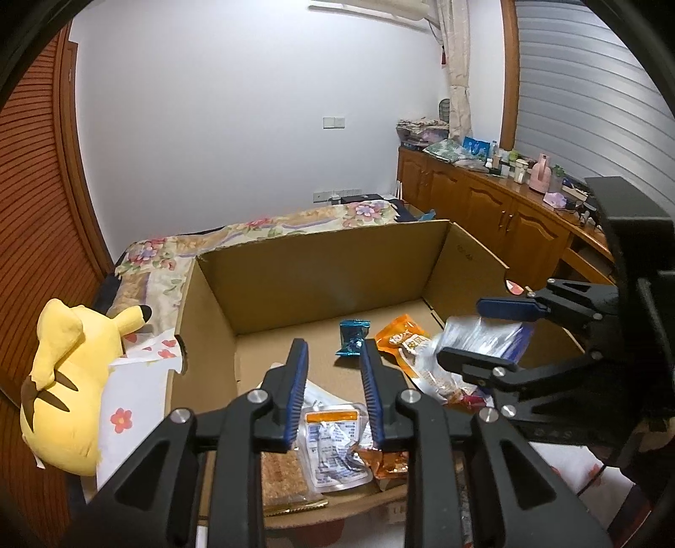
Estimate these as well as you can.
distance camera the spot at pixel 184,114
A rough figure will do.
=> 1.3 m
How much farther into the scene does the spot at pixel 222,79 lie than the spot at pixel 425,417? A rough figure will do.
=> 1.2 m
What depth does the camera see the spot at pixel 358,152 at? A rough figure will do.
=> 1.9 m
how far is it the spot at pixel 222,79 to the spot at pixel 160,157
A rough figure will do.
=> 0.7 m
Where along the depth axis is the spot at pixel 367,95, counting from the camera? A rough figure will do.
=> 1.6 m
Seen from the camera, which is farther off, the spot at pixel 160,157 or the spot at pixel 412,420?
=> The spot at pixel 160,157
